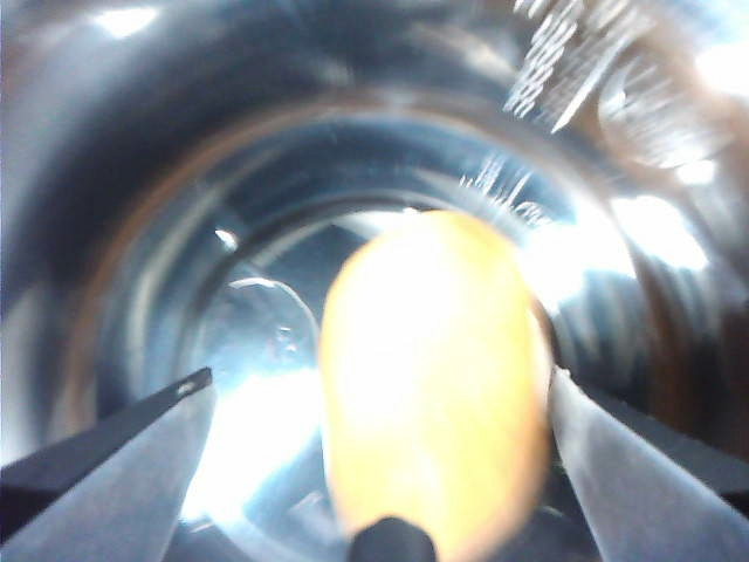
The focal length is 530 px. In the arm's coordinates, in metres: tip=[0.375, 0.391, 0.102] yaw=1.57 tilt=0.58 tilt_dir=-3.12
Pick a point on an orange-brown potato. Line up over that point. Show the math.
Orange-brown potato: pixel (435, 424)
Spot straight below the gripper: (383, 381)
Offset right in the picture ≈ 0.011 m
Offset up in the picture ≈ -0.009 m
Picture right, in the arm's axes = (cos(yaw), sin(yaw)) = (cos(1.57), sin(1.57)) = (0.001, 1.000)
Picture up, in the arm's axes = (-sin(yaw), cos(yaw)) = (-1.000, 0.001)
Move = offset right · picture right + offset up · picture up = 0.011 · (0.001, 1.000) + (-0.009) · (-1.000, 0.001) = (0.009, 0.011) m
New position = tip + move = (0.375, 0.391) + (0.009, 0.011) = (0.384, 0.402) m
Distance to move = √(0.009² + 0.011²) = 0.014 m
Already lined up (within 0.02 m)? 0.014 < 0.02, so yes
